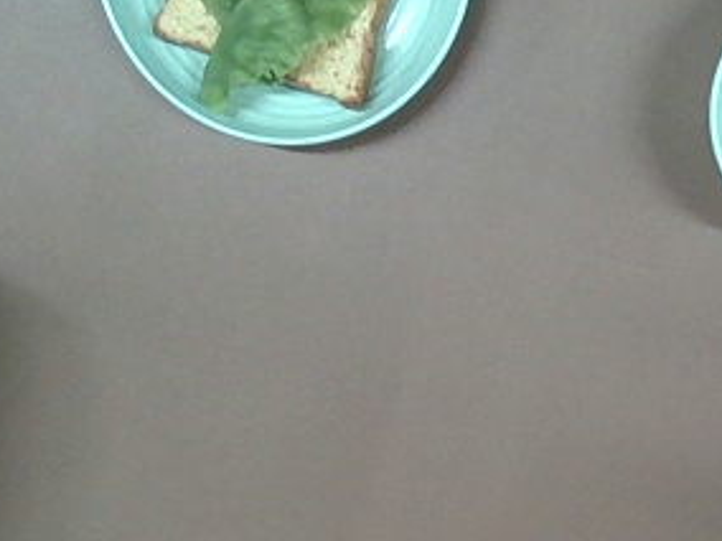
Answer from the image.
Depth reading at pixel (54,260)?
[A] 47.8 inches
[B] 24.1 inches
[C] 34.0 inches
[B]

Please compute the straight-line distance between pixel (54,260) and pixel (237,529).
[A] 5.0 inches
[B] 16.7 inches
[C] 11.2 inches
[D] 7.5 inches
[D]

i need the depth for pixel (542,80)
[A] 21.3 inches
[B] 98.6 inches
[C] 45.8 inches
[A]

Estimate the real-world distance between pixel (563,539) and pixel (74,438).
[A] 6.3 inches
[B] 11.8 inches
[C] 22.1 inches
[B]

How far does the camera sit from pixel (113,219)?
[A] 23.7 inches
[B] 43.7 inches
[A]

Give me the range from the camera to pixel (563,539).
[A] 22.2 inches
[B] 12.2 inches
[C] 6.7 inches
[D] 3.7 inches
[A]

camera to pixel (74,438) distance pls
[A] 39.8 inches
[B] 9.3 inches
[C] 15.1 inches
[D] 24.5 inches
[D]

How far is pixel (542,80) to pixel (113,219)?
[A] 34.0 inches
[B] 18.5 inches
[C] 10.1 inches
[C]

